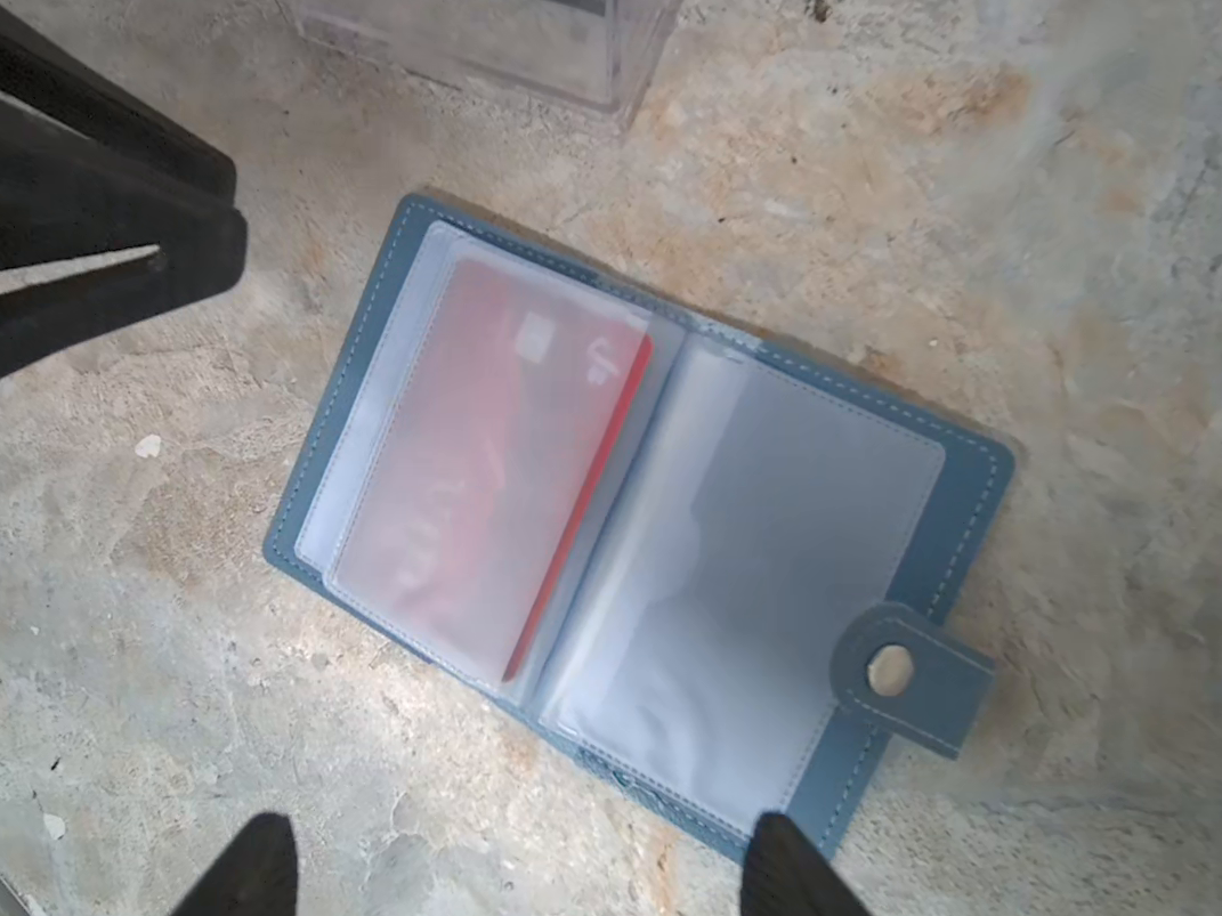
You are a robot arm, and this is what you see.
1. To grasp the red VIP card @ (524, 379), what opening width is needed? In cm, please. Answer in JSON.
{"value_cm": 5.4}
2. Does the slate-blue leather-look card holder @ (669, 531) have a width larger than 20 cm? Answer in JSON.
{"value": false}
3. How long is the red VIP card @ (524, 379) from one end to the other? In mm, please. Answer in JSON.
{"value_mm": 89}
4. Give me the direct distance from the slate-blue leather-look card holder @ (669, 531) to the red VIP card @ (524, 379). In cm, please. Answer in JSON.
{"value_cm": 4.9}
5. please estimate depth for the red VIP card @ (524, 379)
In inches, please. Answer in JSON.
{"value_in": 7.5}
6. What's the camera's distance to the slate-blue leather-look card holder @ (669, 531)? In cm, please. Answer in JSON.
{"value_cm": 18.2}
